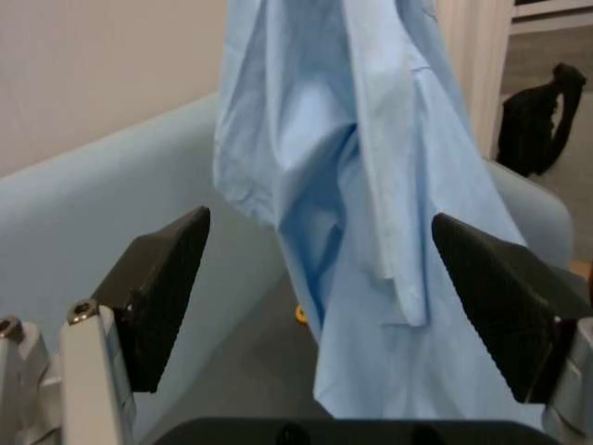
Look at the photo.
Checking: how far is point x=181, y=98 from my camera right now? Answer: 71.1cm
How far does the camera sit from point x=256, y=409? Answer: 51.0cm
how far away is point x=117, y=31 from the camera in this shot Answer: 58.8cm
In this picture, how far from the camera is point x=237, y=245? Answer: 71.2cm
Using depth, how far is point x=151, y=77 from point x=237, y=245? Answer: 33.3cm
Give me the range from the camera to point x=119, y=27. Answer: 59.0cm
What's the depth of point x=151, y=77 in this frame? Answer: 65.3cm
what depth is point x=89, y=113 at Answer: 56.9cm
